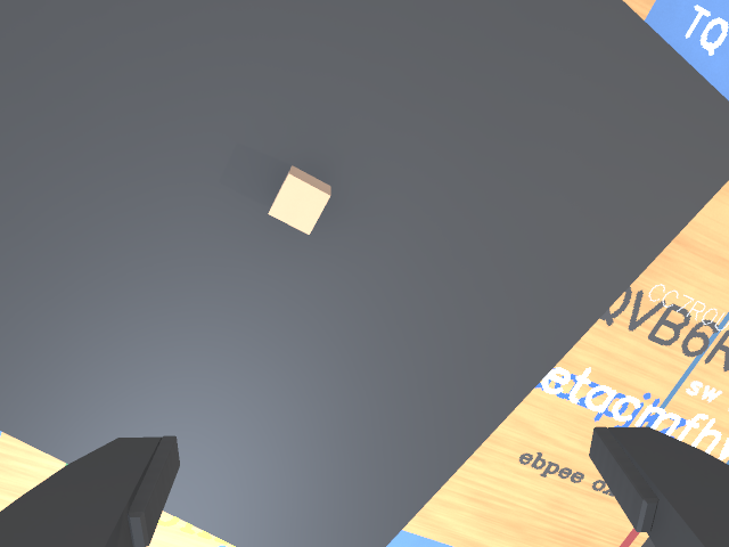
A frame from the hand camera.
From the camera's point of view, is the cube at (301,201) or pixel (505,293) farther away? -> pixel (505,293)
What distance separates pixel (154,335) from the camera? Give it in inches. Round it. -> 13
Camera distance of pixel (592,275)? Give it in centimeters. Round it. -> 34
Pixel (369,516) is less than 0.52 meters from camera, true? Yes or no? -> yes
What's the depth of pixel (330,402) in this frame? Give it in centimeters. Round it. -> 36
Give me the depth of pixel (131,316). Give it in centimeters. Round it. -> 33
